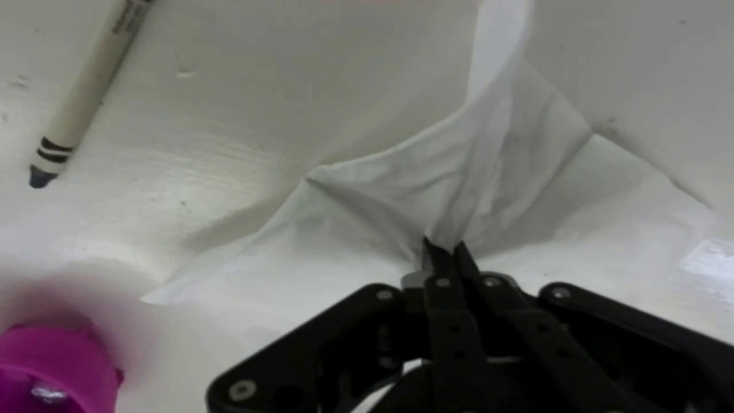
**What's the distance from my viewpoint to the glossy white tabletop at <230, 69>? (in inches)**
5.5 inches

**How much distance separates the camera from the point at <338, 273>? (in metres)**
0.174 metres

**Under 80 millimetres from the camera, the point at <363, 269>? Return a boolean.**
false

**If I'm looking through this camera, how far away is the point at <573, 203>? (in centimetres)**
16.4 centimetres

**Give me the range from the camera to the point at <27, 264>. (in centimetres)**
15.9 centimetres

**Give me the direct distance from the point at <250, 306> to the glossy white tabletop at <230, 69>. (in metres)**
0.095 metres

